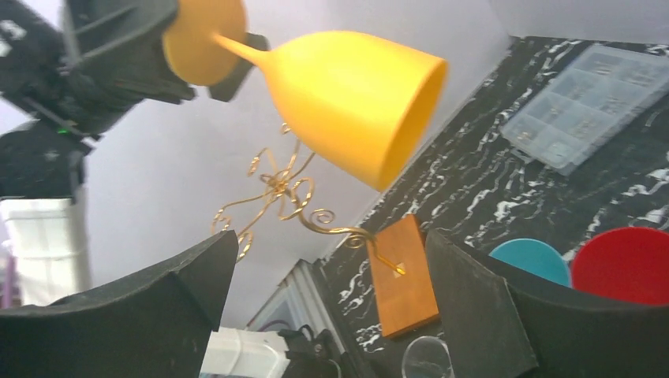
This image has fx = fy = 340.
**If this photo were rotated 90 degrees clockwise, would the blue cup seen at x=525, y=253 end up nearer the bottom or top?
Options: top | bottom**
bottom

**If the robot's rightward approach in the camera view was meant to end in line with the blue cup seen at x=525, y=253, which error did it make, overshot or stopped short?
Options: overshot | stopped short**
stopped short

